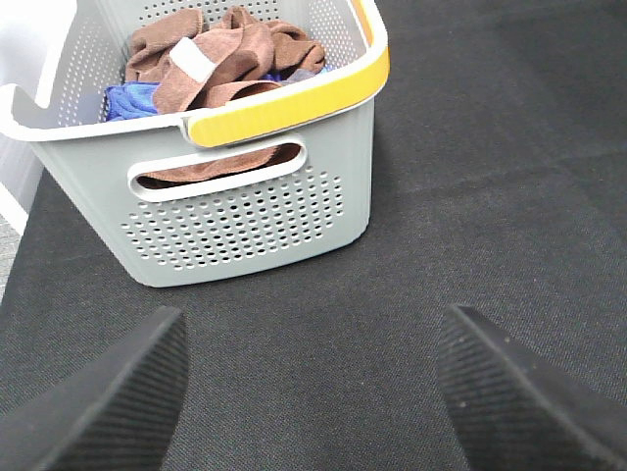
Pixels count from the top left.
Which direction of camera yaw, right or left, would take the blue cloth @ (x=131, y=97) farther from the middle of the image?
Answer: Right
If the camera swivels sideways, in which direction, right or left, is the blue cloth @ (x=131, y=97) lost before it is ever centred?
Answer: Right
